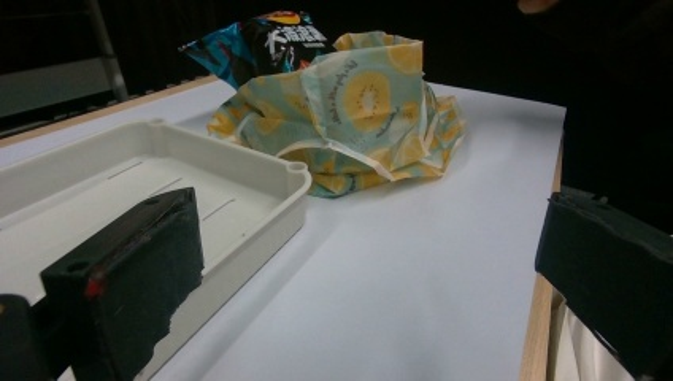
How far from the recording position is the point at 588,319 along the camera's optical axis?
7.6cm

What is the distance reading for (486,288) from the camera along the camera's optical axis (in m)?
0.226

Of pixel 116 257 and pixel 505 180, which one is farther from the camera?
pixel 505 180

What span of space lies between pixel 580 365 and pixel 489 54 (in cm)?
52.3

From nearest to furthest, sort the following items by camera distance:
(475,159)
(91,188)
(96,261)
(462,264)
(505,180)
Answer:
(96,261) < (462,264) < (91,188) < (505,180) < (475,159)

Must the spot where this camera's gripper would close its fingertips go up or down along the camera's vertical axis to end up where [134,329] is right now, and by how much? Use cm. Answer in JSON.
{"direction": "down", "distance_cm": 2.0}

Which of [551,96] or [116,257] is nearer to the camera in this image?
[116,257]

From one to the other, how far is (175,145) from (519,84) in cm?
53.2

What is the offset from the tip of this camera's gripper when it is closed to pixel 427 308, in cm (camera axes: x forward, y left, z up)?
(9.7, -4.6, -6.5)

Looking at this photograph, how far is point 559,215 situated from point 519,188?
0.275 m

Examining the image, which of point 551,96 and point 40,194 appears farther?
point 551,96

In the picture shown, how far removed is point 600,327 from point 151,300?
9.6cm

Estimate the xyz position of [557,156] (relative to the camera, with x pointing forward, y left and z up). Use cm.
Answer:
(38.6, -24.9, 3.9)

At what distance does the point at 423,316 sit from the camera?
0.675 ft

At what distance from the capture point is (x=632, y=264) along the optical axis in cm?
6.6

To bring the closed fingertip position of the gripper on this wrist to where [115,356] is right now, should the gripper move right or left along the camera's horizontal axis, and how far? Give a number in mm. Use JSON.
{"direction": "left", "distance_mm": 50}

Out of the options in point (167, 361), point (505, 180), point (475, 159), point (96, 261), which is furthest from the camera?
point (475, 159)

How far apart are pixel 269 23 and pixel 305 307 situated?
0.916ft

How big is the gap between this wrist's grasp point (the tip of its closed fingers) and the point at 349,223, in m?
0.165

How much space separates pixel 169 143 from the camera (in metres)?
0.333

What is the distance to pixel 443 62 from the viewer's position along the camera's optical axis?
2.045 ft

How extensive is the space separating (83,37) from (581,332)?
1.715m

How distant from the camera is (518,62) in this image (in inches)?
21.90

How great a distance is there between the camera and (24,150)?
35.9 centimetres

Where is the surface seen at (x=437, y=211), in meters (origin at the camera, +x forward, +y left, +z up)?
(0.293, -0.085, -0.018)

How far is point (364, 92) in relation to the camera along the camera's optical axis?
284 mm

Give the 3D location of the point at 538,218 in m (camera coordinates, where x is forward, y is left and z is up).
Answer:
(0.290, -0.171, -0.023)
